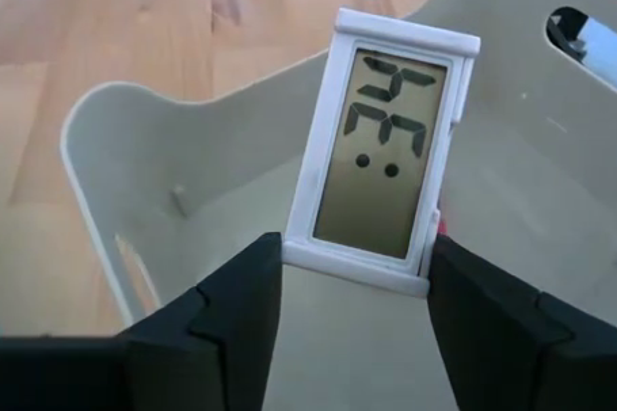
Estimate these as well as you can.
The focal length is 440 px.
How far away does the white clock sit from the point where this was shot?
(1) 4 inches
(2) 7 inches
(3) 11 inches
(1)
Let me know whether the white clock exceeds 0.6 inches in width.
(1) No
(2) Yes
(2)
